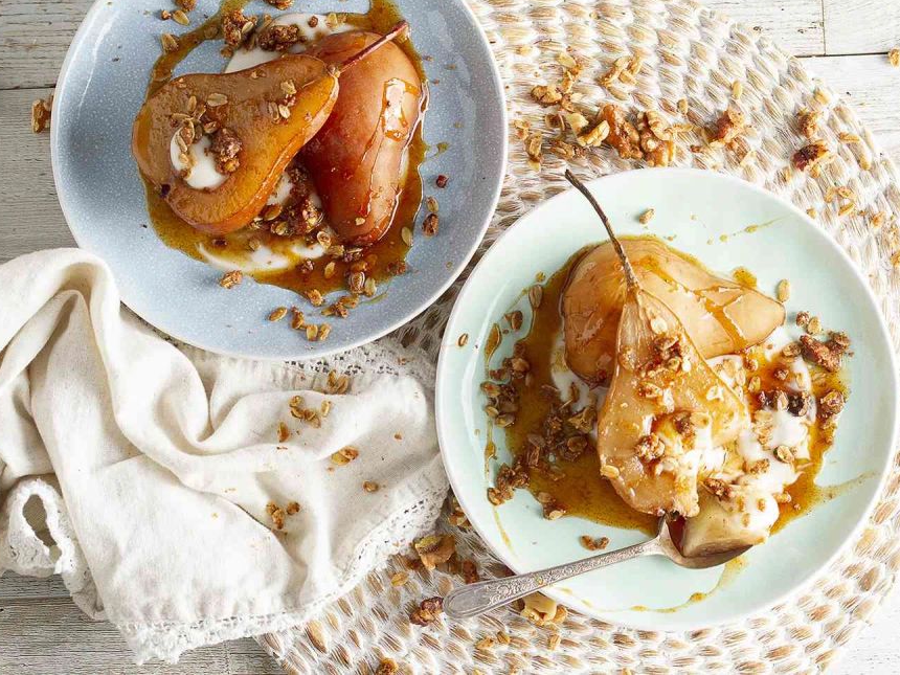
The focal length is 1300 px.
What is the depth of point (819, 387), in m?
0.616
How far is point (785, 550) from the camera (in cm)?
61.2
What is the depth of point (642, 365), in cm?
55.7
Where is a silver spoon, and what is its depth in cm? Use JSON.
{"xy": [555, 574], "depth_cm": 59.1}
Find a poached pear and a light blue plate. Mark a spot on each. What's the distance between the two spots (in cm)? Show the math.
Poached pear: pixel (659, 401), depth ≈ 55.7 cm
Light blue plate: pixel (699, 238), depth ≈ 60.9 cm
Difference in the image plane ≈ 7.8 cm
Depth difference = 60.9 - 55.7 = 5.2 cm
Total distance = √(difference in the image plane² + depth difference²) = √(7.8² + 5.2²) = 9.4 cm
